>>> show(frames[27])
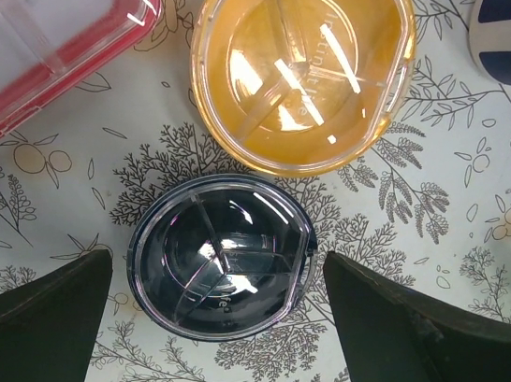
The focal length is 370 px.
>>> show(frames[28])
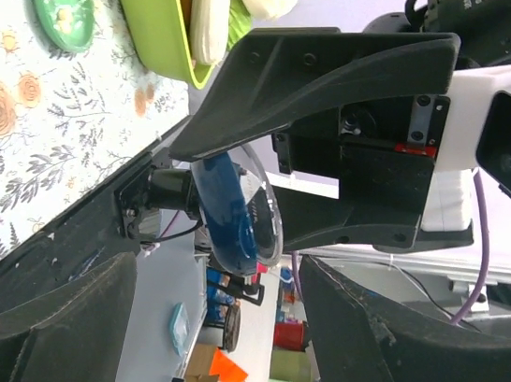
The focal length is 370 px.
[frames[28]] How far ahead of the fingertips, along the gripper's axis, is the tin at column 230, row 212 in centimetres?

2.0 cm.

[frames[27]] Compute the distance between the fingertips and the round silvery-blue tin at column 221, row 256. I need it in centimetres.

0.5 cm.

